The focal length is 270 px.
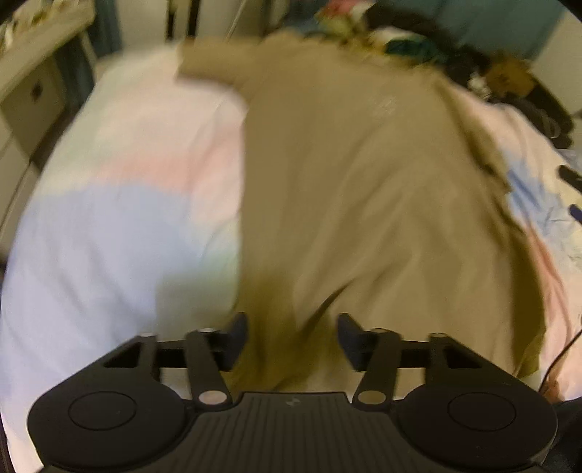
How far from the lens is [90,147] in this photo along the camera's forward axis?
1.076ft

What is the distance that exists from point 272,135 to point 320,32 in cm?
106.4

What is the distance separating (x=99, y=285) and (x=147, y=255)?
0.235 ft

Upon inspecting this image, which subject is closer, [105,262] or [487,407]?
[487,407]

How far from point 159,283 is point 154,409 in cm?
24.6

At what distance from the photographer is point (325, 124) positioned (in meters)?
0.390

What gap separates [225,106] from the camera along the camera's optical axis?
1.291 feet

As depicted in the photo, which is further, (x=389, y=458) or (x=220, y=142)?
(x=220, y=142)

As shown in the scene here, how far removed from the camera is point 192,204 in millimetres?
313

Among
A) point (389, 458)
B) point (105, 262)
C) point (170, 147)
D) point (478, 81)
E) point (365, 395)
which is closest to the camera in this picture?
point (389, 458)

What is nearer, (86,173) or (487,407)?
(487,407)

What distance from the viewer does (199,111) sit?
1.245ft

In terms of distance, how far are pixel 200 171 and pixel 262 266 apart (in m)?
0.160

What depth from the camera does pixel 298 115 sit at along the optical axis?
0.396 meters

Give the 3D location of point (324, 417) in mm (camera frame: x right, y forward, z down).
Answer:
(7, 55, 38)

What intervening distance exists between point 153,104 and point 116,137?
0.089 meters

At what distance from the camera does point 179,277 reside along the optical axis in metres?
0.276

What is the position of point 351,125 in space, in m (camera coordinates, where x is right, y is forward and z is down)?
(0.092, 0.395, -0.206)

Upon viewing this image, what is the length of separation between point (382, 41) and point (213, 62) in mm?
874

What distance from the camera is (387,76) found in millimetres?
493

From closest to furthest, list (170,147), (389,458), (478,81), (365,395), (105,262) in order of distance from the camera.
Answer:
(389,458), (365,395), (105,262), (170,147), (478,81)

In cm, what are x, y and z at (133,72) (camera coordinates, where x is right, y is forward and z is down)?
(-35.1, 41.6, -39.6)

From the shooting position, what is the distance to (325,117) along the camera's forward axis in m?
0.398
